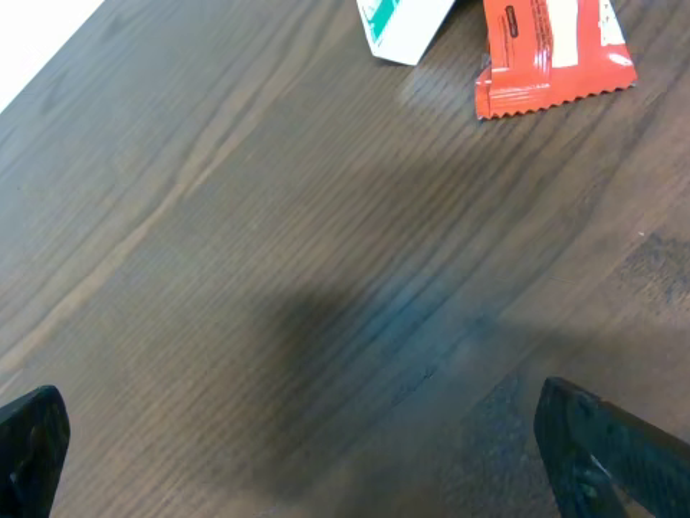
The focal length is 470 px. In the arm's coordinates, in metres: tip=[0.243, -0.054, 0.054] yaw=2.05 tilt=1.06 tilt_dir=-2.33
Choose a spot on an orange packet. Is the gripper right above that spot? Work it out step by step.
Orange packet: at (555, 42)
Where the gripper would land: (401, 465)
Gap right in the image ≈ 0.078 m
Gap up in the image ≈ 0.131 m
Image right, in the arm's axes = (cos(yaw), sin(yaw)) = (cos(2.05), sin(2.05)) = (-0.461, 0.887)
Image up, in the arm's axes = (-sin(yaw), cos(yaw)) = (-0.887, -0.461)
Move = gap right × image right + gap up × image up = 0.078 × (-0.461, 0.887) + 0.131 × (-0.887, -0.461) = (-0.152, 0.009) m
Target = tip + move = (0.243, -0.054) + (-0.152, 0.009) = (0.091, -0.045) m
Length of the move = √((-0.152)² + 0.009²) = 0.152 m
Lined up (within 0.02 m)? 0.152 ≥ 0.02, so no
